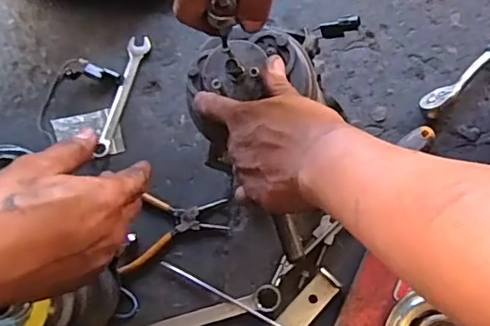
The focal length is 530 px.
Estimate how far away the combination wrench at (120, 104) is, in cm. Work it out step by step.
Edges: (143, 36), (103, 157)
Real size across the view ≈ 16.5 cm
Apparent size = √((143 − 103)² + (157 − 36)²) = 127 px
Depth = focal length × real size ÷ apparent size = 530 × 16.5 ÷ 127 = 68.9 cm
